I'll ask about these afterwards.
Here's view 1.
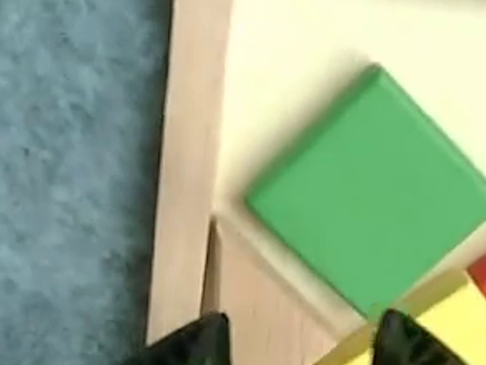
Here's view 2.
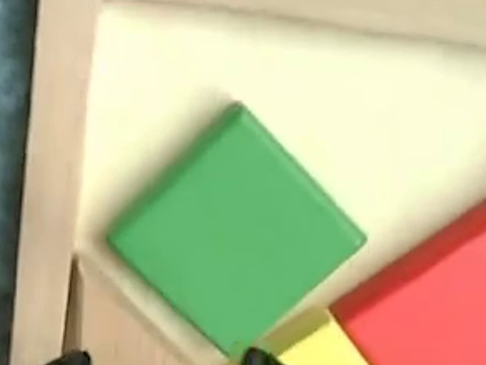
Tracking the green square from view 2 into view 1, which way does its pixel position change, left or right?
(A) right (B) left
A
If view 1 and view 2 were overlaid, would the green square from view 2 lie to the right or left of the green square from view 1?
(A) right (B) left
B
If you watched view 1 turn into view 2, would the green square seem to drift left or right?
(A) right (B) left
B
